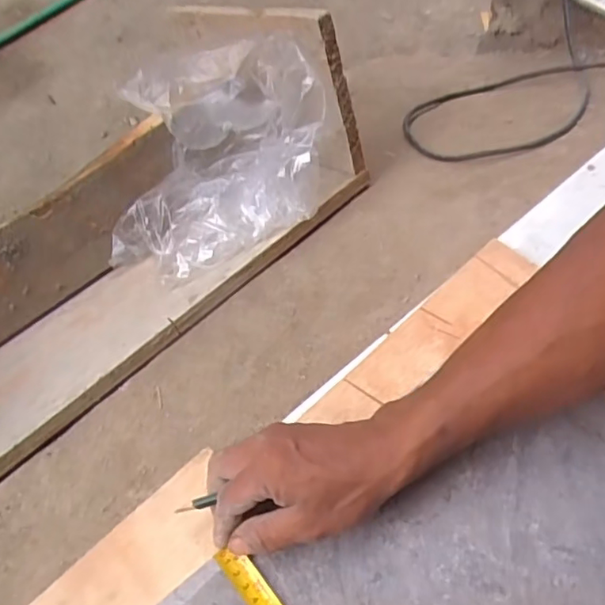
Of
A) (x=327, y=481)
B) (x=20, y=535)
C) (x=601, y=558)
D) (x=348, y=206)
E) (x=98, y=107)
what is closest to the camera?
(x=327, y=481)

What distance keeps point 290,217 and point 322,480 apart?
335mm

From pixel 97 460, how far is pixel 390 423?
27.8cm

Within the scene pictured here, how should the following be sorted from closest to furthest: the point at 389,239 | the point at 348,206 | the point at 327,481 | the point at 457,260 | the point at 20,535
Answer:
the point at 327,481
the point at 20,535
the point at 457,260
the point at 389,239
the point at 348,206

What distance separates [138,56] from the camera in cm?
105.3

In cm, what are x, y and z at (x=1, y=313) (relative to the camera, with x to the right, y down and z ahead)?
(-32.4, 1.2, 60.9)

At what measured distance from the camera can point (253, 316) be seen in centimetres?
56.9

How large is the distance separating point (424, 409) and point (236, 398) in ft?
0.65

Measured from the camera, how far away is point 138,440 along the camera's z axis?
0.49 meters

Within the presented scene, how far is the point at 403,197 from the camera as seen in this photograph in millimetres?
643

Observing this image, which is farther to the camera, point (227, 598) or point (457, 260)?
point (457, 260)

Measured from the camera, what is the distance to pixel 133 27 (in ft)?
3.59

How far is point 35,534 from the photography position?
1.495 ft

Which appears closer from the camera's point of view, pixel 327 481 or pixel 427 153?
pixel 327 481

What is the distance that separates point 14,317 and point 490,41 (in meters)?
0.77

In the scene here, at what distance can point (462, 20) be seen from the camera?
112.3 centimetres

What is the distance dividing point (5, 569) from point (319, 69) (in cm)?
52.4

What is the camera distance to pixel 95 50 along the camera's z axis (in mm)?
1103

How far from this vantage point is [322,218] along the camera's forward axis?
64.2cm

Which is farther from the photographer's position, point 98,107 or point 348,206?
point 98,107

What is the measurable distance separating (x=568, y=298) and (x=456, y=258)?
0.721 ft

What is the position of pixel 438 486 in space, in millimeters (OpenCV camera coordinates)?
(94, 128, 393)

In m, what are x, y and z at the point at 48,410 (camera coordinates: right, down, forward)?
(-0.236, 0.100, 0.526)
